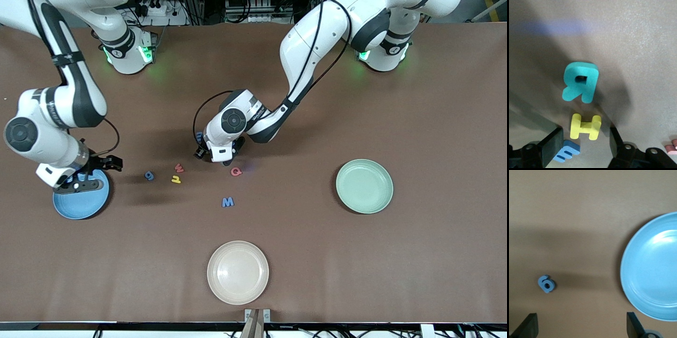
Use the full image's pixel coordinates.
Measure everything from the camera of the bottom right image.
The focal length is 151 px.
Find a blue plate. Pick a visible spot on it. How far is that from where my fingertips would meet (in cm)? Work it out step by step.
Where the fingertips would meet: at (582, 314), depth ≈ 16.4 cm
Blue plate: at (669, 267), depth ≈ 27.7 cm
Forward = object depth - fingertip depth = 27.7 - 16.4 = 11.3 cm
Right of the fingertips ≈ 15.4 cm
Down from the fingertips ≈ -4.6 cm
Straight-line distance = √(forward² + right² + down²) = √(11.3² + 15.4² + (-4.6)²) = 19.6 cm
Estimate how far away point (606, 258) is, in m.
0.280
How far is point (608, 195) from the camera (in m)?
0.256
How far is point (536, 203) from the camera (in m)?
0.261
